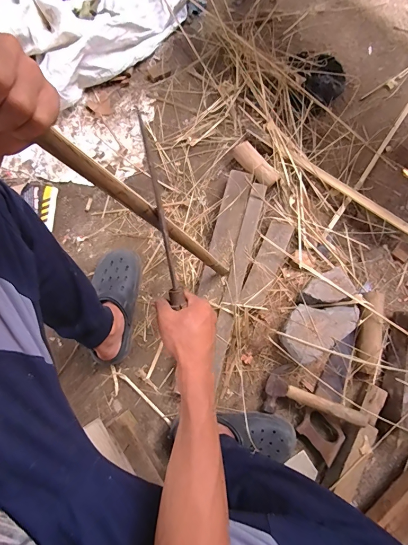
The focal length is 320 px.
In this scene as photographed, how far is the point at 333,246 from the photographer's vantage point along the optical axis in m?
0.816

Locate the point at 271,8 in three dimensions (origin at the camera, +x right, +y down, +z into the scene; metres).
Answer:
(0.194, -0.760, 0.921)

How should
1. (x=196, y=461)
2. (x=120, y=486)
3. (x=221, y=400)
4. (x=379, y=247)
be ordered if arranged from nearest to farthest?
(x=196, y=461), (x=120, y=486), (x=221, y=400), (x=379, y=247)

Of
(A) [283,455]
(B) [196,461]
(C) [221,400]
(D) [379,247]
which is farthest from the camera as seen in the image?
(D) [379,247]

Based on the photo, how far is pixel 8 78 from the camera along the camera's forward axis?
0.688 feet

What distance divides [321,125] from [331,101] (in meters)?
0.062

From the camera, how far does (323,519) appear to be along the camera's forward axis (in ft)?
1.346

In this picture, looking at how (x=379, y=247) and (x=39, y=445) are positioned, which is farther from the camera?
(x=379, y=247)

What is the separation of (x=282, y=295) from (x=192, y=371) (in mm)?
465

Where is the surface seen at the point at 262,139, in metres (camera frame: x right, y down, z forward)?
(0.156, -0.358, 0.864)

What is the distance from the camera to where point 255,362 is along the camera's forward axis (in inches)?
31.00

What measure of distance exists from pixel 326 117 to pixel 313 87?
88 mm

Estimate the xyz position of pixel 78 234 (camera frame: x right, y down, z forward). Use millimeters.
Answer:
(-343, -105, 884)

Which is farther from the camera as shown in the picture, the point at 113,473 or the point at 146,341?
the point at 146,341

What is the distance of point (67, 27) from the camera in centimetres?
82.8

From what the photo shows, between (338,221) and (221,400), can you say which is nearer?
(221,400)

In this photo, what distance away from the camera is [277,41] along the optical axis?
0.918 meters

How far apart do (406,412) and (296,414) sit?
0.741ft

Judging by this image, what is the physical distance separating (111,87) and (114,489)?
37.77 inches

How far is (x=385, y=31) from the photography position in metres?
0.942

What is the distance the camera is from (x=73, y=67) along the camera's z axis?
2.684 ft

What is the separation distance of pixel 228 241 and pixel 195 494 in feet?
1.826

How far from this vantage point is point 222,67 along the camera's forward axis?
0.900 m
